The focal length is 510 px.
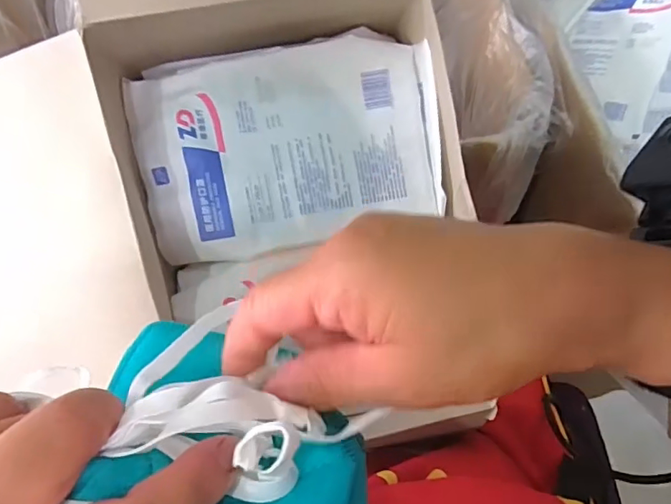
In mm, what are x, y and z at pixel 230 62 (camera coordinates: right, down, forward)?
(-68, -122, 342)

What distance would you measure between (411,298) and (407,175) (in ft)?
0.729

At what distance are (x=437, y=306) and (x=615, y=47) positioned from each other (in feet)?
1.853

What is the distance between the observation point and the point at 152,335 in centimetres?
22.8

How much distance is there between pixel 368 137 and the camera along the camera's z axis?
1.171 ft

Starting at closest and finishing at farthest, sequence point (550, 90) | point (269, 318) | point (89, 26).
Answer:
point (269, 318) → point (89, 26) → point (550, 90)

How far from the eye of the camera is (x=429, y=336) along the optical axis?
0.151m

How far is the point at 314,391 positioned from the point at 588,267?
9.7 centimetres

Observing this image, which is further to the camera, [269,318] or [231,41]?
[231,41]

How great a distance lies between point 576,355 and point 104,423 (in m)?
0.147

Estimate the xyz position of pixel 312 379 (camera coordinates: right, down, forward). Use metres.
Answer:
(-0.008, 0.045, 0.178)

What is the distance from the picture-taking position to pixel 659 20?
56.0 centimetres

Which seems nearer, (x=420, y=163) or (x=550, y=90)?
(x=420, y=163)

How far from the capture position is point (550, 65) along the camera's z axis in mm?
512

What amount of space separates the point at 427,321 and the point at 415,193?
0.727ft

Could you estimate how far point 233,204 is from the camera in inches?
13.54

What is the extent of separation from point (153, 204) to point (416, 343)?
248 mm

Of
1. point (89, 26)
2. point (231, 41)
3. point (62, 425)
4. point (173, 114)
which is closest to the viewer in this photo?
point (62, 425)

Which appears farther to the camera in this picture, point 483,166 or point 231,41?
point 483,166

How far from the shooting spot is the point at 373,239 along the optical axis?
0.161 metres

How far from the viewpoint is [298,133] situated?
349 mm

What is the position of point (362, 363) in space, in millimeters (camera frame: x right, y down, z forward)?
(9, 38, 170)

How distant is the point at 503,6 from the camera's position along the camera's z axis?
0.518m
